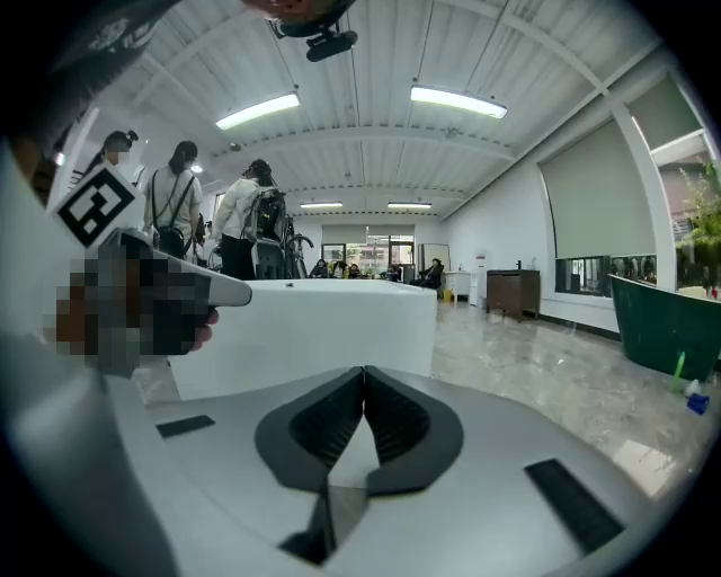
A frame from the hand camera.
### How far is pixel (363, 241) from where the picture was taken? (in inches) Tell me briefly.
Seen from the camera, pixel (363, 241) lies at a depth of 191 in.

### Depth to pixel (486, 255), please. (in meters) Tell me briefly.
Pixel (486, 255) sits 3.16 m from the camera.

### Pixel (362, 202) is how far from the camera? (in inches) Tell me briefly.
The camera is separated from pixel (362, 202) by 177 in.

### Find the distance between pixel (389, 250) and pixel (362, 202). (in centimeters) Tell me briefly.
From pixel (389, 250) to pixel (362, 202) it is 157 cm.

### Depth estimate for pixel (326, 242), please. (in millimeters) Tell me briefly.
The estimated depth of pixel (326, 242) from the camera is 4947 mm.

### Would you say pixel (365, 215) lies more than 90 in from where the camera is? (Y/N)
Y

